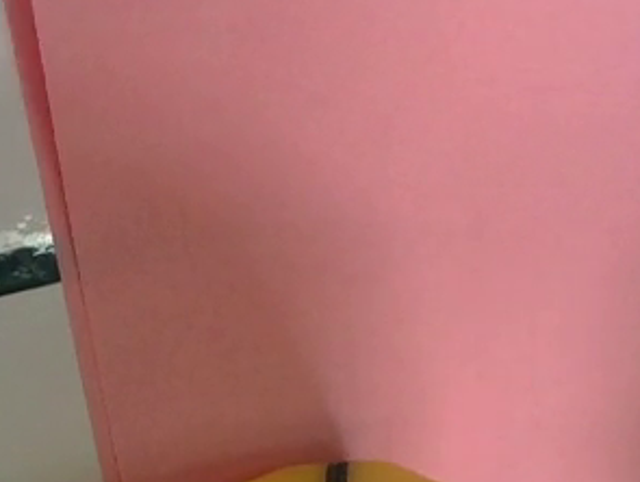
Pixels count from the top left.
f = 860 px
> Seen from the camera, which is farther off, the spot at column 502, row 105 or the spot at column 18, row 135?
the spot at column 502, row 105
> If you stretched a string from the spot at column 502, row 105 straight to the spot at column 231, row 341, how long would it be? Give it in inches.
approximately 1.8 inches
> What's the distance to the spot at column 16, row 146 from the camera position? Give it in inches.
approximately 3.1 inches
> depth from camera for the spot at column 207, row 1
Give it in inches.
approximately 3.4 inches
